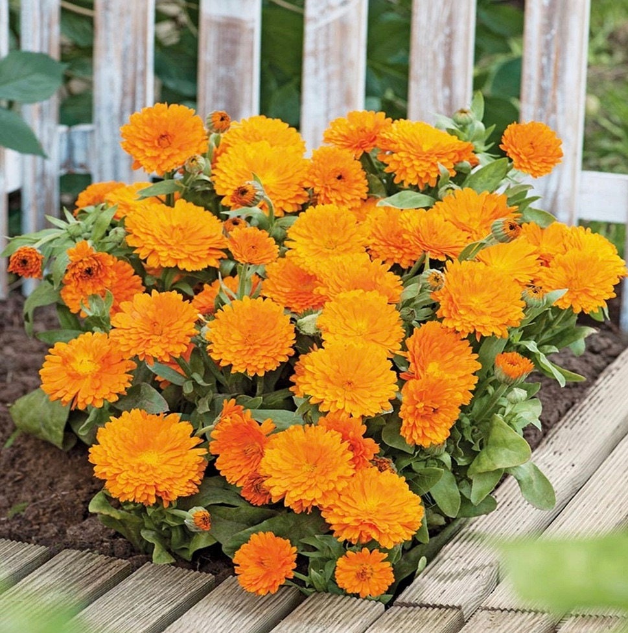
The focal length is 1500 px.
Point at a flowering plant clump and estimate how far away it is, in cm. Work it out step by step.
Pixel: (308, 337)
Edges: (13, 405), (626, 273)
Apparent span = √((626 - 13)² + (405 - 273)²) = 627 px
True span ≈ 38.8 cm
Depth = focal length · true span / apparent span = 1500 · 38.8 / 627 = 92.8 cm
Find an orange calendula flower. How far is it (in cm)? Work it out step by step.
Pixel: (148, 458)
Edges: (91, 448), (204, 467)
Apparent span = √((204 - 91)² + (467 - 448)²) = 115 px
True span ≈ 6.8 cm
Depth = focal length · true span / apparent span = 1500 · 6.8 / 115 = 88.7 cm
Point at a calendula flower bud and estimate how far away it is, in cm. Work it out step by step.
Pixel: (512, 367)
Edges: (495, 368), (533, 367)
Apparent span = √((533 - 495)² + (368 - 367)²) = 38 px
True span ≈ 2.3 cm
Depth = focal length · true span / apparent span = 1500 · 2.3 / 38 = 90.8 cm
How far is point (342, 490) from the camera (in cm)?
85.3
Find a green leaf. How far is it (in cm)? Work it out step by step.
Pixel: (43, 418)
Edges: (17, 399), (75, 442)
Apparent span = √((75 - 17)² + (442 - 399)²) = 72 px
True span ≈ 5.2 cm
Depth = focal length · true span / apparent span = 1500 · 5.2 / 72 = 108.3 cm
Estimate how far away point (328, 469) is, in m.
0.842
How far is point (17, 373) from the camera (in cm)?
125.4
